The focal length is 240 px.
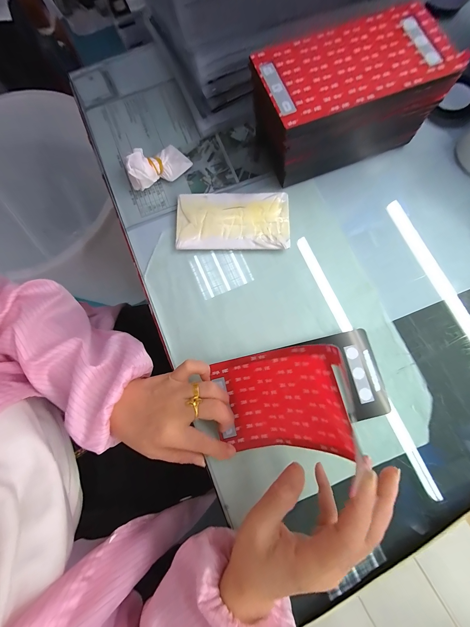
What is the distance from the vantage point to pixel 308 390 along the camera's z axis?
0.745 ft

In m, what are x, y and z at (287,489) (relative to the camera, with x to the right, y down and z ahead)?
(0.042, 0.140, 0.193)

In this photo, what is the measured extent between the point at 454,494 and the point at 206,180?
482 mm

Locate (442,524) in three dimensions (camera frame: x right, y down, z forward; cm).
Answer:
(21.7, 22.1, 25.4)

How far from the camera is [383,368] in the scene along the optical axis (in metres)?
0.296

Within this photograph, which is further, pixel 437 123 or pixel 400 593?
pixel 437 123

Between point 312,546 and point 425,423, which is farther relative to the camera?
point 425,423

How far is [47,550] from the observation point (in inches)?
7.34

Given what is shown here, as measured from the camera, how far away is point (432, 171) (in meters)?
0.363

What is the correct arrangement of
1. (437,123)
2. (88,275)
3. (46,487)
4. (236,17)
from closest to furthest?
(46,487) → (236,17) → (437,123) → (88,275)

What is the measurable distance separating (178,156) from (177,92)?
0.510ft

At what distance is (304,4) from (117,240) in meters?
0.499

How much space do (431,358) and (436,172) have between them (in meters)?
0.284

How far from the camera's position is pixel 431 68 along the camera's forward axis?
0.254 meters

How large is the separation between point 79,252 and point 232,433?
0.518 meters

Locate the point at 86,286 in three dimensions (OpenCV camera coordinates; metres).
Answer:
(-0.369, -0.067, 0.601)

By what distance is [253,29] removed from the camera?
0.914 feet

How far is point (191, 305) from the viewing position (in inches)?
12.62

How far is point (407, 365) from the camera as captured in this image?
0.295 m

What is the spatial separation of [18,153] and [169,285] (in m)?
0.762

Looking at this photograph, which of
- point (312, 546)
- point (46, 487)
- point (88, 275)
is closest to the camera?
point (312, 546)

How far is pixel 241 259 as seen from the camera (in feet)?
1.055
